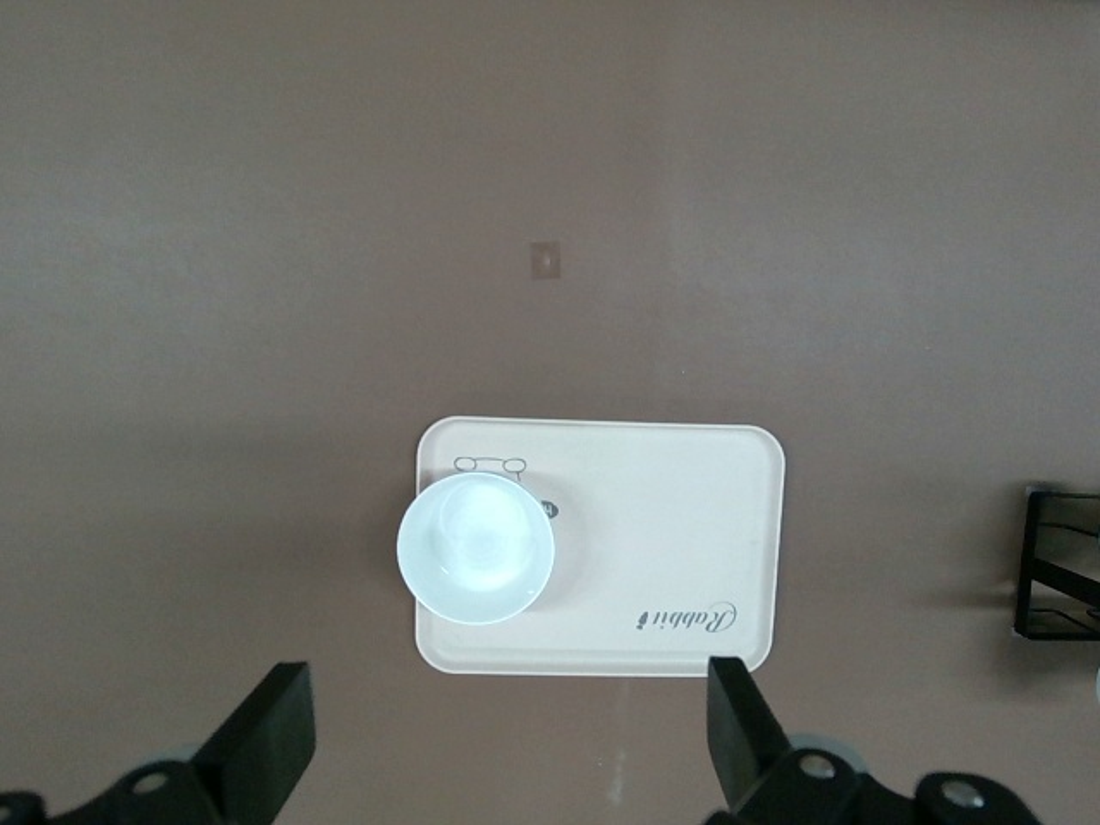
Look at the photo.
Q1. The white bowl — how wide is it in reality?
A. 12.0 centimeters B. 25.5 centimeters C. 115.4 centimeters D. 54.3 centimeters
A1. A

Q2. How far back from the lens is the cream rectangular tray?
A. 56.5 centimeters B. 38.5 centimeters C. 26.3 centimeters
A2. A

Q3. Straight-line distance, the white bowl seen at x=475, y=537 to the cream rectangular tray seen at x=666, y=511?
A. 22.9 centimeters B. 16.1 centimeters C. 32.4 centimeters
A3. B

